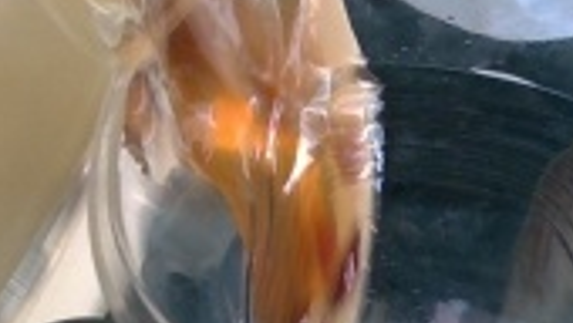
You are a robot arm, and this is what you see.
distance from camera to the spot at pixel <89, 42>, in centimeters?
9.9 centimeters
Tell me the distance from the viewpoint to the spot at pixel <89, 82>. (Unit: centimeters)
9.9 centimeters
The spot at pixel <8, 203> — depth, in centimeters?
12.0 centimeters
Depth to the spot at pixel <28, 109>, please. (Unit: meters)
0.110 meters
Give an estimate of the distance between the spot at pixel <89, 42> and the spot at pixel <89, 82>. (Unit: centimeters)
0.5 centimeters
